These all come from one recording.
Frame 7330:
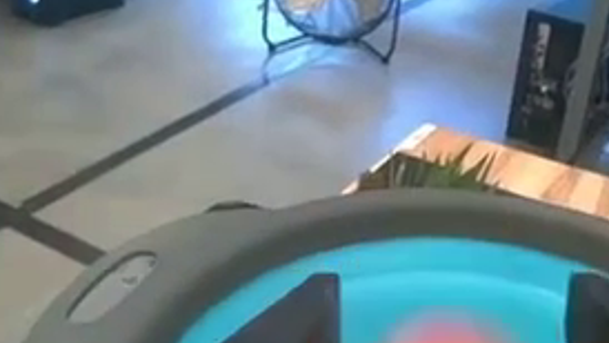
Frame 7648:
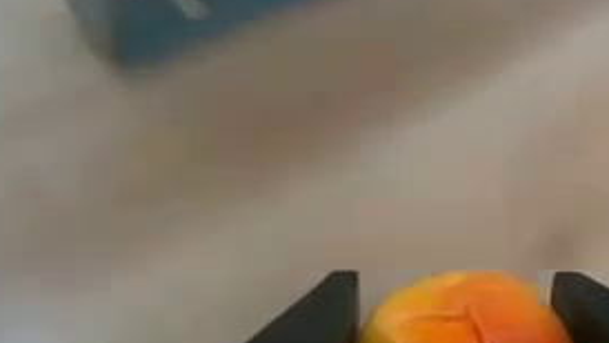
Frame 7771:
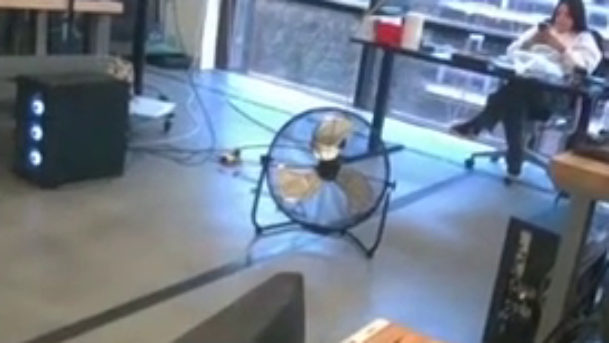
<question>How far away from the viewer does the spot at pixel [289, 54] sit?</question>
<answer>5.53 m</answer>
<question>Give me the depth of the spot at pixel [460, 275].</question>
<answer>2.98 m</answer>
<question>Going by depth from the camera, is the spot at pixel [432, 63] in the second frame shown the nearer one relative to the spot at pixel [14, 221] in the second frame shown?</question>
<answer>no</answer>
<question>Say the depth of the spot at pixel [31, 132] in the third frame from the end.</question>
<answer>2.50 m</answer>
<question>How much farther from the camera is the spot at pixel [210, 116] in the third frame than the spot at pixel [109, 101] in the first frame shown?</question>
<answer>1.98 m</answer>
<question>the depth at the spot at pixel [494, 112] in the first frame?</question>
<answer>2.67 m</answer>
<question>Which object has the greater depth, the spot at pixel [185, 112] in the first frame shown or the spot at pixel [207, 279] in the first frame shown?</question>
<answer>the spot at pixel [185, 112] in the first frame shown</answer>
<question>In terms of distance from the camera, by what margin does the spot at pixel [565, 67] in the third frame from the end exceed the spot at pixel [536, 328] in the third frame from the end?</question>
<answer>1.97 m</answer>
